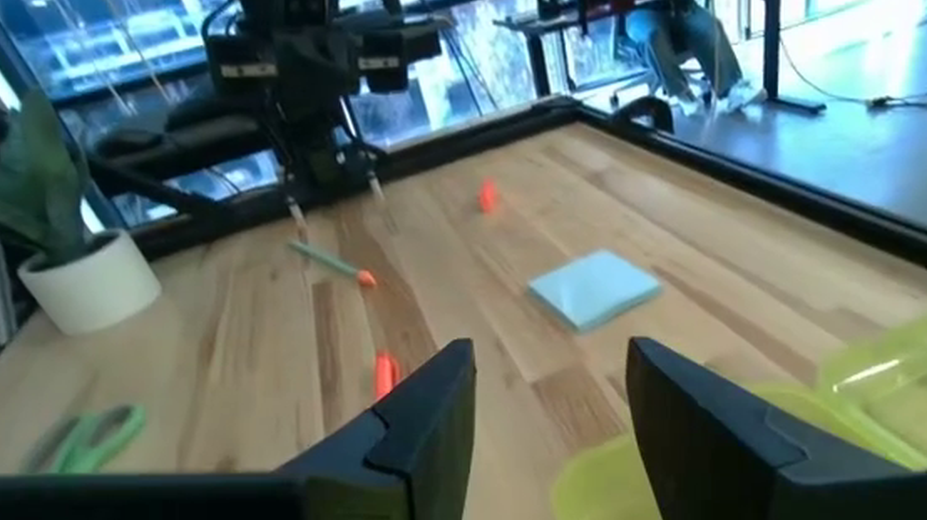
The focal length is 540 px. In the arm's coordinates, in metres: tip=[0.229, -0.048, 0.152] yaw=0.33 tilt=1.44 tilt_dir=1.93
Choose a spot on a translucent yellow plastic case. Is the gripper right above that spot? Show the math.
Translucent yellow plastic case: at (916, 393)
Spot straight below the gripper: below the image
Gap right in the image ≈ 0.174 m
Gap up in the image ≈ 0.129 m
Image right, in the arm's axes = (cos(yaw), sin(yaw)) = (cos(0.33), sin(0.33)) = (0.946, 0.324)
Image up, in the arm's axes = (-sin(yaw), cos(yaw)) = (-0.324, 0.946)
Move = gap right × image right + gap up × image up = 0.174 × (0.946, 0.324) + 0.129 × (-0.324, 0.946) = (0.123, 0.178) m
Target = tip + move = (0.229, -0.048) + (0.123, 0.178) = (0.352, 0.130) m
Distance to move = √(0.123² + 0.178²) = 0.216 m
Lined up (within 0.02 m)? 0.216 ≥ 0.02, so no
